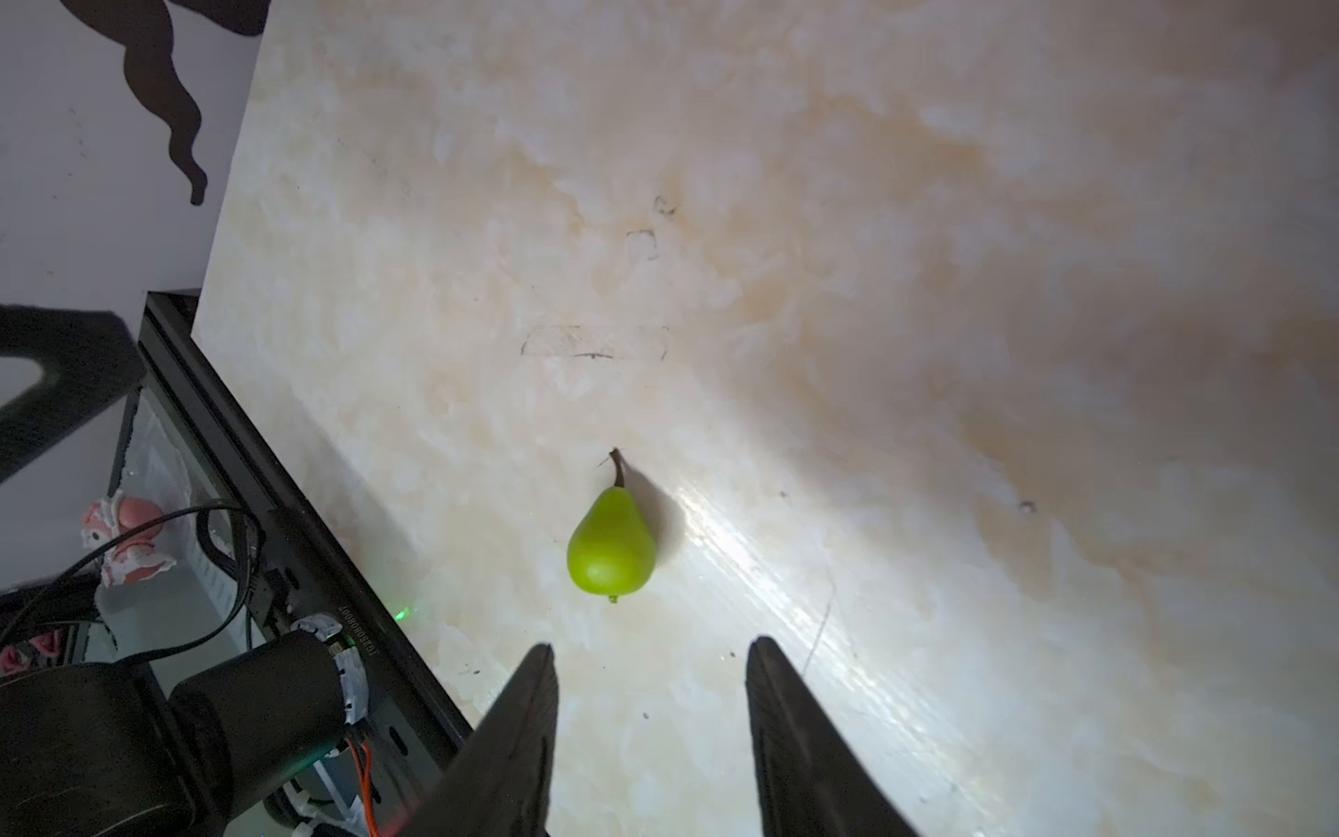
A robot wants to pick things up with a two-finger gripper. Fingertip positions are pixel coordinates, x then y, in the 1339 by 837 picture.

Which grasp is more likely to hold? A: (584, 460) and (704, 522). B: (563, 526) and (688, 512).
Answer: B

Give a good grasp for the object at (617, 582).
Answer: [[574, 526], [683, 536]]

